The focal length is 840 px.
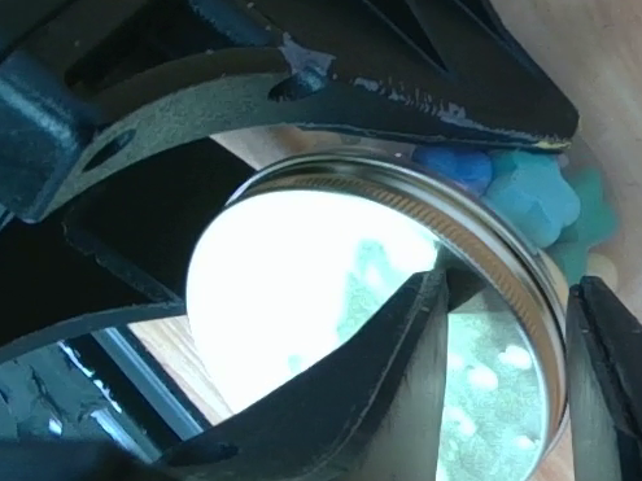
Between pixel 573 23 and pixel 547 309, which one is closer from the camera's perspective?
pixel 547 309

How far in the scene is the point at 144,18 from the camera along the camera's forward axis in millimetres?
111

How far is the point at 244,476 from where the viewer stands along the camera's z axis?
69 millimetres

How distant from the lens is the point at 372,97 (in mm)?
139

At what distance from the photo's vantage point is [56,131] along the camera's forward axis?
0.098 metres

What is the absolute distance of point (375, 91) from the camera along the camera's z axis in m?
0.138

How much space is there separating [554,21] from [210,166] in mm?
98

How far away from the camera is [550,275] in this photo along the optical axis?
155mm

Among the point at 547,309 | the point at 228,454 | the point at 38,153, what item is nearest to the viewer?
the point at 228,454

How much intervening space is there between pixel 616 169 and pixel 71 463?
175 millimetres

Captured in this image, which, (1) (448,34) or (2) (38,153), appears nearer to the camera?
(2) (38,153)

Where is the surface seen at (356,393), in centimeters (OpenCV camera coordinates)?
(0.4, 1.7, 9.3)

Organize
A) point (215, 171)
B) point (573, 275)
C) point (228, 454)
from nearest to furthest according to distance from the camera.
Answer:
point (228, 454)
point (573, 275)
point (215, 171)

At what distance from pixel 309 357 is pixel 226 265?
0.025m

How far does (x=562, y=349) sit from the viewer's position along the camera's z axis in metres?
0.152

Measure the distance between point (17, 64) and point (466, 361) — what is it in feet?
0.299

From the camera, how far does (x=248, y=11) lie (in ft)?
0.399

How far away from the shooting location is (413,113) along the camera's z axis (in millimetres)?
147

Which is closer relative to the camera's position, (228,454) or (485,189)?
(228,454)

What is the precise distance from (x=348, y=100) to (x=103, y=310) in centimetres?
9.0

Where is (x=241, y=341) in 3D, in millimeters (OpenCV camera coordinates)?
(-15, 21, 184)

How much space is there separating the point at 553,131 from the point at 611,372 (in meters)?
0.091

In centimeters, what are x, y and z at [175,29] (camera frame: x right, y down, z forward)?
(-1.9, -2.9, 12.2)
